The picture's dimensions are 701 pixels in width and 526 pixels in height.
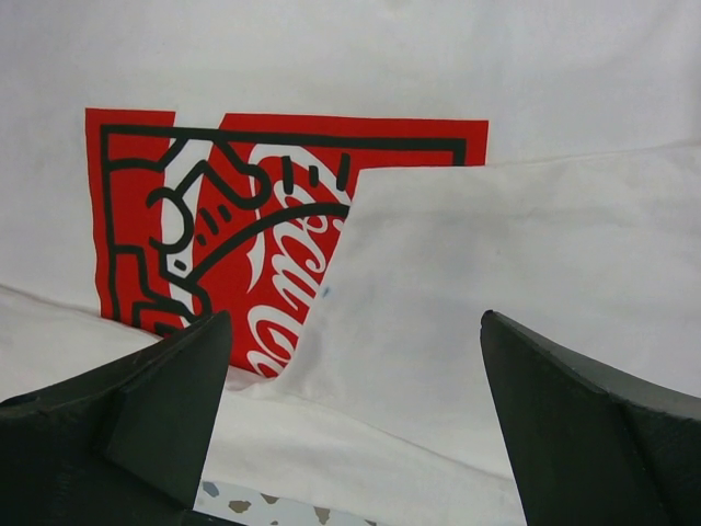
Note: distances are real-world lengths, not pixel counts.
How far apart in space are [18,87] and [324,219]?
235 millimetres

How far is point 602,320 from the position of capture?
0.228 metres

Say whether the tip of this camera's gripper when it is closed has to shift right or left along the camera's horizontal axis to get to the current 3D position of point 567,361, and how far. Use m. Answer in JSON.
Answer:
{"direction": "right", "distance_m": 0.048}

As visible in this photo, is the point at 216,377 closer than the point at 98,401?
No

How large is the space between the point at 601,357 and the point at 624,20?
0.549 feet

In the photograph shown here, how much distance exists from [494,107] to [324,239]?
118mm

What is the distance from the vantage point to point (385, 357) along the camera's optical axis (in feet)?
0.869

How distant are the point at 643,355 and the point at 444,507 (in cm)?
15.4

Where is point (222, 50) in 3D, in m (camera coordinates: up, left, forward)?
(0.128, 0.080, 0.249)

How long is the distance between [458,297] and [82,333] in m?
0.280

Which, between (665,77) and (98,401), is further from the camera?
(665,77)

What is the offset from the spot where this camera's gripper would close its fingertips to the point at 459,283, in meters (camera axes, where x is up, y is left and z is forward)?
(0.010, -0.058, 0.094)

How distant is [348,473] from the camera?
290 millimetres

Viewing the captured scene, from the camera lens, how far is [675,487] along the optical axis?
0.198ft

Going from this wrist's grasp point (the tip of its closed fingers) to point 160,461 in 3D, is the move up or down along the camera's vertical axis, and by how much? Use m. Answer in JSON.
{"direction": "down", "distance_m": 0.025}

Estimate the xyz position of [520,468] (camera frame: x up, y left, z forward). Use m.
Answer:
(-0.052, -0.043, 0.113)

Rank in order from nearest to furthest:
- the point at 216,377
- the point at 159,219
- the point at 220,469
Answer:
the point at 216,377 → the point at 159,219 → the point at 220,469

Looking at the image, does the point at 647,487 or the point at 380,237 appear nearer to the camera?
the point at 647,487

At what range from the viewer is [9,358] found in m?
0.351

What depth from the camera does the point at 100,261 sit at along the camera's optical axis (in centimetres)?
30.5

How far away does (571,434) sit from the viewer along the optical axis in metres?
0.086

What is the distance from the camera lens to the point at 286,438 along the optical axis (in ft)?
0.971

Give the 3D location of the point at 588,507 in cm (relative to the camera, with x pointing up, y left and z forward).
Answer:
(-4.5, -4.3, 8.0)

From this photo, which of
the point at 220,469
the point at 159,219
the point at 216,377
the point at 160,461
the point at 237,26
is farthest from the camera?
the point at 220,469

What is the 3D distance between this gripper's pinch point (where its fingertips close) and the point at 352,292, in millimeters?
111

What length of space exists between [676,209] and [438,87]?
0.133 metres

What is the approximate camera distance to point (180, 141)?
0.268m
